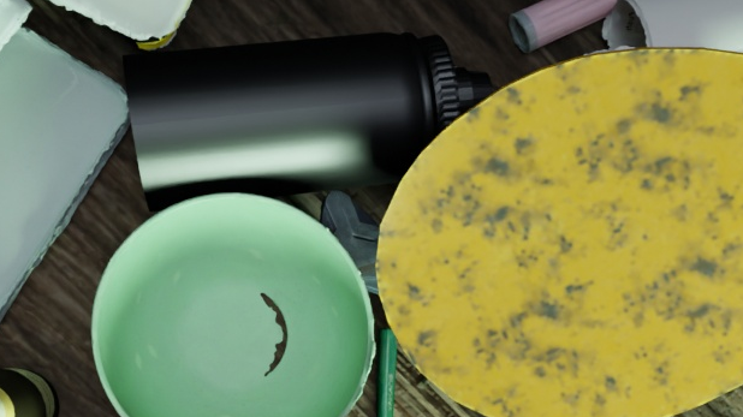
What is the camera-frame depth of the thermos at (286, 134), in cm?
63.4
